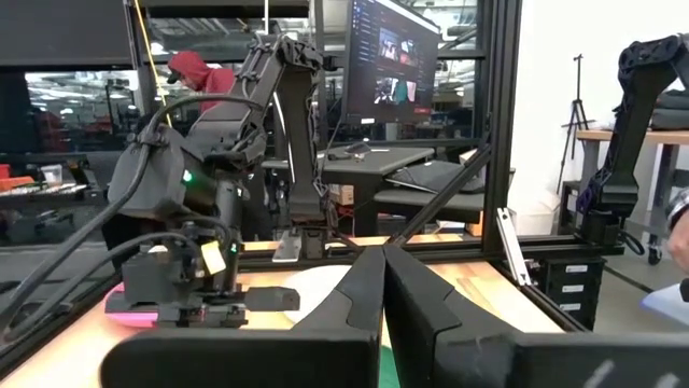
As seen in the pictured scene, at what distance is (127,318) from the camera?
489 mm

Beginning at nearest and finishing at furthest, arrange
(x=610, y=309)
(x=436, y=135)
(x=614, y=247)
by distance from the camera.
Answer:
(x=614, y=247) < (x=610, y=309) < (x=436, y=135)

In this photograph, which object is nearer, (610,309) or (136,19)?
(610,309)

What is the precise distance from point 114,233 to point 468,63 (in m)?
3.381

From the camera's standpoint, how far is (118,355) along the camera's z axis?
1.38 inches

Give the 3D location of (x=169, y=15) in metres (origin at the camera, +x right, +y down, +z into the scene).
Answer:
(-1.536, -1.567, 2.979)

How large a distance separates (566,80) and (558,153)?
0.647 meters

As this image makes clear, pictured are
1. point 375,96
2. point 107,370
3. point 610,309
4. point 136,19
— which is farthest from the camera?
point 136,19

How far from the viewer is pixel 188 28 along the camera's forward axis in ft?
10.395

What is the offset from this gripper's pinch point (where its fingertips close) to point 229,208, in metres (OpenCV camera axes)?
(-0.120, -0.009, 0.216)

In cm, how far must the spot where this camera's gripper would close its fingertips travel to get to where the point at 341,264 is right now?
59.4

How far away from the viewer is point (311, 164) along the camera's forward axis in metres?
0.623

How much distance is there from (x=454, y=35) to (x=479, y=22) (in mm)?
265

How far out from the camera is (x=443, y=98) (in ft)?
11.440

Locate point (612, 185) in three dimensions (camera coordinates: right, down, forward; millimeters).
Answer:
(528, -23, 689)

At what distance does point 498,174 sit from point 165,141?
585mm

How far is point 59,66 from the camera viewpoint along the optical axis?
2824 millimetres

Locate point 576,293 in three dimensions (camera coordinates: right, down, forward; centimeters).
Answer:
(48.0, 20.2, 72.3)

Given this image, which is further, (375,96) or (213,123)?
(375,96)

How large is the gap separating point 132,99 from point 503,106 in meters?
3.453

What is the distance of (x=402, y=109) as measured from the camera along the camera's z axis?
1.231 m

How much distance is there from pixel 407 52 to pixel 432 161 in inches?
17.22

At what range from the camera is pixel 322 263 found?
0.692 metres

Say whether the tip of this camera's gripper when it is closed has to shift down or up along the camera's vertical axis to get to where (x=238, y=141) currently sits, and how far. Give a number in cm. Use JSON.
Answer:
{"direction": "up", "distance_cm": 7.7}

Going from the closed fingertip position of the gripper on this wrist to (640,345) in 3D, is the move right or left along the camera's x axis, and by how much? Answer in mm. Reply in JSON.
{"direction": "right", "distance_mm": 19}

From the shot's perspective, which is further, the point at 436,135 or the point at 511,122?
the point at 436,135

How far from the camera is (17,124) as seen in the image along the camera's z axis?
301.0cm
